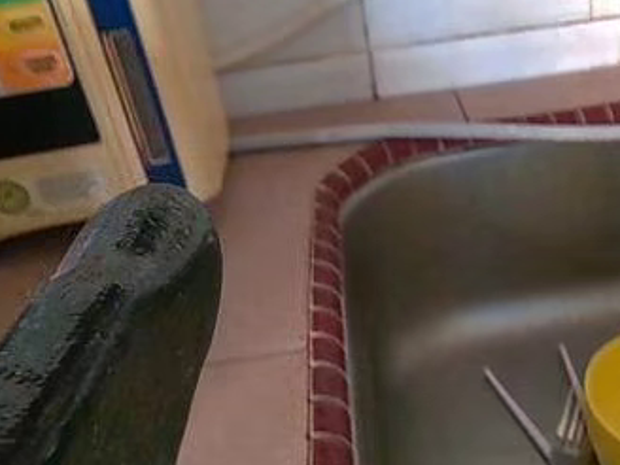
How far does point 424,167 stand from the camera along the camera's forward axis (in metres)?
0.478

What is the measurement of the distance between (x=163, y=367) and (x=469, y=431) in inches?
16.57

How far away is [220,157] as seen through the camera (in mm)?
438

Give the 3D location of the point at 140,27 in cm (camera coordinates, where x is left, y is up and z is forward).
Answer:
(7.8, 9.6, 36.5)

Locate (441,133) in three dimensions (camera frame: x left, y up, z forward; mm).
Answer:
(-85, 64, 484)

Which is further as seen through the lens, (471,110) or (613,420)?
(471,110)

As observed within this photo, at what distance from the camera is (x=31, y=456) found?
61mm

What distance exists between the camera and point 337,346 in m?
0.339

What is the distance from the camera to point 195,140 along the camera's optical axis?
1.333 ft

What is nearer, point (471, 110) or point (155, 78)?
point (155, 78)

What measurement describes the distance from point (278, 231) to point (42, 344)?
351 millimetres

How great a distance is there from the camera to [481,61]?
21.20 inches

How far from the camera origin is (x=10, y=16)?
0.357 meters

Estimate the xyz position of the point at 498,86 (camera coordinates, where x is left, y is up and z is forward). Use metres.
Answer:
(-0.136, 0.106, 0.538)

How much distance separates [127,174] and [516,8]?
0.294 m

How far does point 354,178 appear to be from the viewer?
46.8 cm

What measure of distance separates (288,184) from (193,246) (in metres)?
0.375

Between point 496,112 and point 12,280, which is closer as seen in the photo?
point 12,280

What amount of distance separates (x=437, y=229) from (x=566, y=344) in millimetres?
123

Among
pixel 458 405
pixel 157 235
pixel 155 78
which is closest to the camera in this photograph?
pixel 157 235

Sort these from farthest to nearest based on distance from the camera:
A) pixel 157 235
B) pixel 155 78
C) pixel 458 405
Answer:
pixel 458 405 > pixel 155 78 > pixel 157 235

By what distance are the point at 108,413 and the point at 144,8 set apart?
321mm

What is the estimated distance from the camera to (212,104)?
0.446 m
